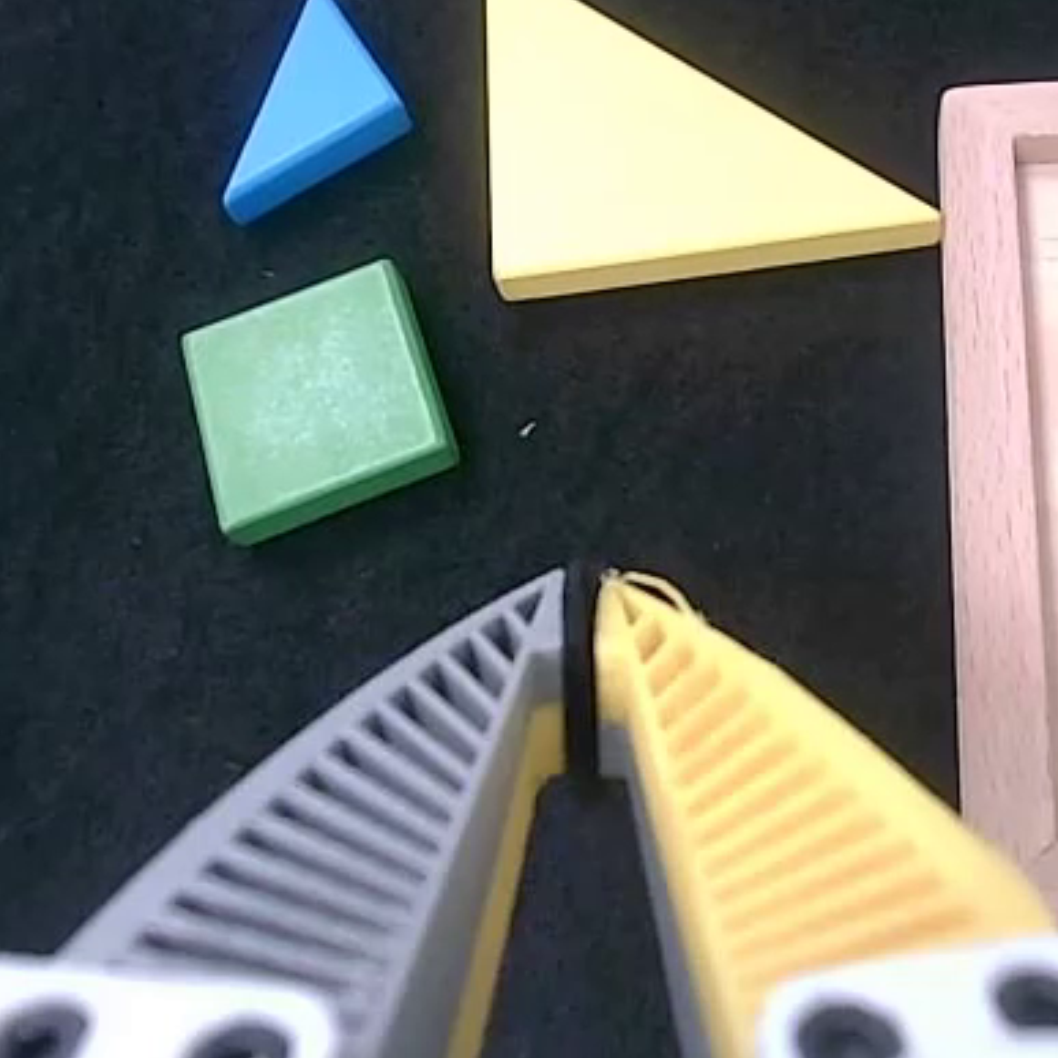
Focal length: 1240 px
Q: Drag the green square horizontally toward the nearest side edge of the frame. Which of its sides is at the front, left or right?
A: left
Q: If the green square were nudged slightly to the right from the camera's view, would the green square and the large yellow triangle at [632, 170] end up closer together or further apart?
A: closer together
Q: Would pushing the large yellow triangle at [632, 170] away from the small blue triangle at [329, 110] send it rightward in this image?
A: yes
